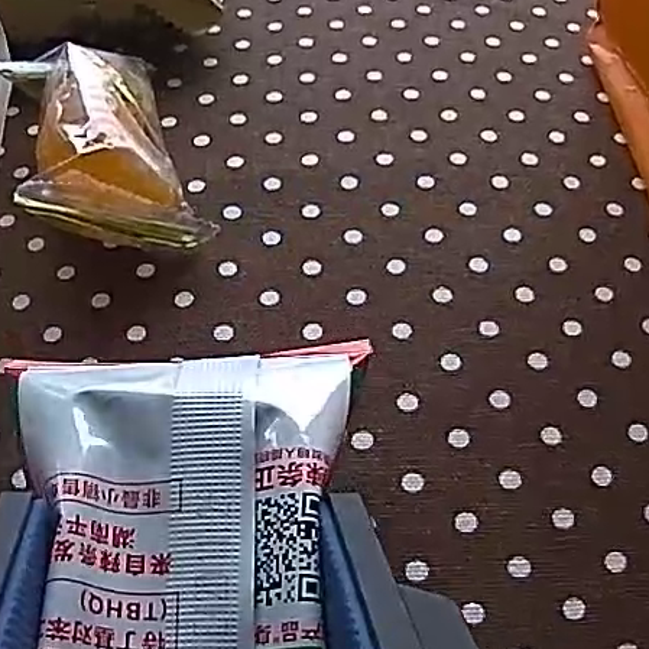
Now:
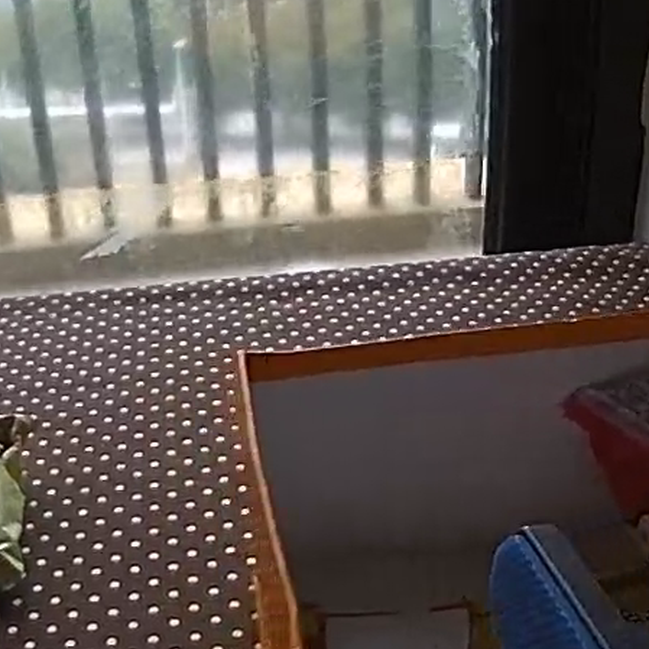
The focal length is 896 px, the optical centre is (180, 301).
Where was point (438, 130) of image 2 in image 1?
out of view
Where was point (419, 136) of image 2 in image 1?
out of view
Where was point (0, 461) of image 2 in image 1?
out of view
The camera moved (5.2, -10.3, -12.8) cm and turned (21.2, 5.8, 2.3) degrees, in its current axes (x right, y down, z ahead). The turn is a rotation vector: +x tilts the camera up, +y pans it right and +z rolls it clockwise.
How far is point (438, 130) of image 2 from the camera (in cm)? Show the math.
Same point in image 1: out of view, so can't triangulate
Estimated depth: about 76.1 cm
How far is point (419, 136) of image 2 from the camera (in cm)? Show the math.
Same point in image 1: out of view, so can't triangulate
Estimated depth: about 76.3 cm
